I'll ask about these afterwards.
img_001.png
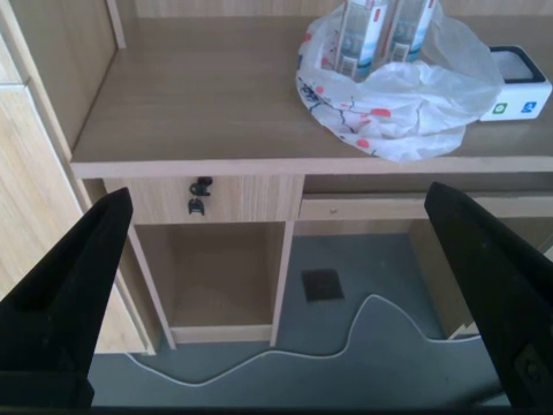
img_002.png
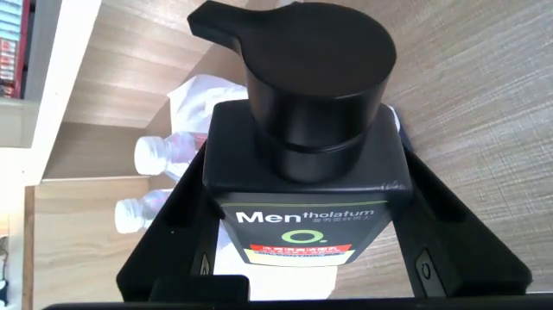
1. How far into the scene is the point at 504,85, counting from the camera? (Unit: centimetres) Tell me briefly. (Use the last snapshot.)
About 22.0 cm from the camera.
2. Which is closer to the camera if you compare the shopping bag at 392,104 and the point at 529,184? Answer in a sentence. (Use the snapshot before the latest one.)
The shopping bag at 392,104 is closest.
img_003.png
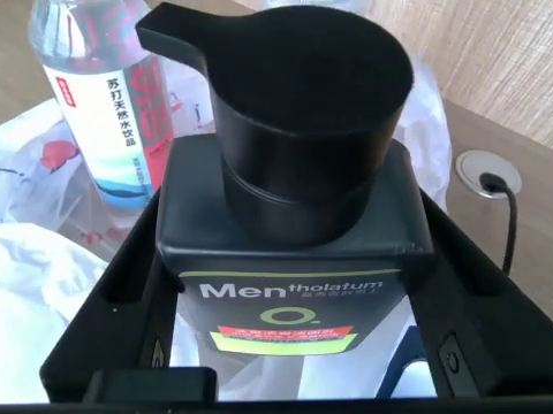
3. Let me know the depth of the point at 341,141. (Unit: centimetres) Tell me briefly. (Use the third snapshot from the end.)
54.1 cm.
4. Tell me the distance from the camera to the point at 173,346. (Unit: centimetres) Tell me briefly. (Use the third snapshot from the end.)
Approximately 96.6 cm.
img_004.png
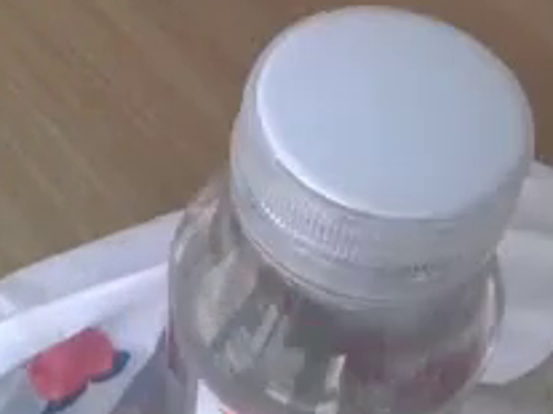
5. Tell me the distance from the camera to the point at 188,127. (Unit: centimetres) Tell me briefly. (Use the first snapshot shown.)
Estimated at 53.8 cm.
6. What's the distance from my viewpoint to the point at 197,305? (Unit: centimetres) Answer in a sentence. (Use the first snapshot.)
I'd say 94.8 cm.
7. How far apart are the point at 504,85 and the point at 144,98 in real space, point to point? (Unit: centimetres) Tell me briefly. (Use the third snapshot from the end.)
roughly 61.2 cm
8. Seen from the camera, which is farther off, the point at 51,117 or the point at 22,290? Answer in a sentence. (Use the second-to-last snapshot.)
That's the point at 51,117.
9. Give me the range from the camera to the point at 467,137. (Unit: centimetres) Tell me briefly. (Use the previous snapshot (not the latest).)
Somewhere near 35.1 cm.
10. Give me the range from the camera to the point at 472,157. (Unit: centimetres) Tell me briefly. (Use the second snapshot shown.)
23.5 cm or so.
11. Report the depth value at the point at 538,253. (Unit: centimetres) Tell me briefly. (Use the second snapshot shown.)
Somewhere near 20.5 cm.
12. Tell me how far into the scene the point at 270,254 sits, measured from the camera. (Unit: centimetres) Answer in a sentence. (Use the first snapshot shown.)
It's 92.6 cm away.
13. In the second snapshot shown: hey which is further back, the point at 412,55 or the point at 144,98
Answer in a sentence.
The point at 144,98 is more distant.
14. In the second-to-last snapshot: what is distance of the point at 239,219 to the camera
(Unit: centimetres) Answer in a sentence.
The camera is 7.9 cm from the point at 239,219.
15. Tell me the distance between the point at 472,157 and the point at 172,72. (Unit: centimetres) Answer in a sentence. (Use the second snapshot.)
That's roughly 50.4 cm.
